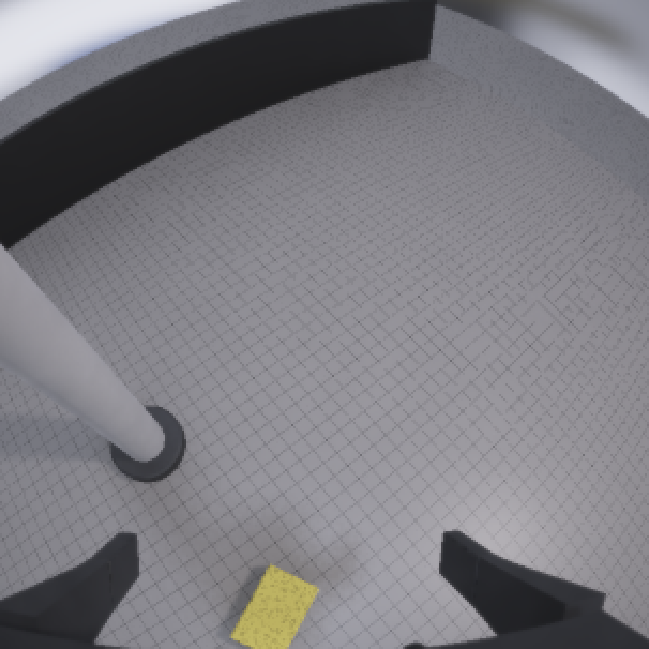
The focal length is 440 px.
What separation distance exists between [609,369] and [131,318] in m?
0.691

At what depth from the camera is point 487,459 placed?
478 millimetres

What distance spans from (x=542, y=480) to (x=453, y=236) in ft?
1.260

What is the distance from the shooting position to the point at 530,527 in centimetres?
43.4

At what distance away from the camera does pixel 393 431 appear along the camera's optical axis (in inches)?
19.37

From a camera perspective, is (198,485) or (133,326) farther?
(133,326)

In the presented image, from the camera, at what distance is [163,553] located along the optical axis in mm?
400

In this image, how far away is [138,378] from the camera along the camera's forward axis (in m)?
0.515

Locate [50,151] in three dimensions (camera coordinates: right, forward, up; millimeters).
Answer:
(-439, 600, 315)

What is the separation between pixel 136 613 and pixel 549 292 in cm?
70.7

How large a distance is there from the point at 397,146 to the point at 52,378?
0.750m

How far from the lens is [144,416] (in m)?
0.390

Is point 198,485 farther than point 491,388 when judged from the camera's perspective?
No

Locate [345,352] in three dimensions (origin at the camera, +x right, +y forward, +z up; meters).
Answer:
(0.027, 0.546, -0.034)

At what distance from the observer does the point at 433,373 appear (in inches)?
21.11

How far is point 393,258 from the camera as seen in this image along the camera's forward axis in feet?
2.090

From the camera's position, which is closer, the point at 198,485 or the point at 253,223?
the point at 198,485
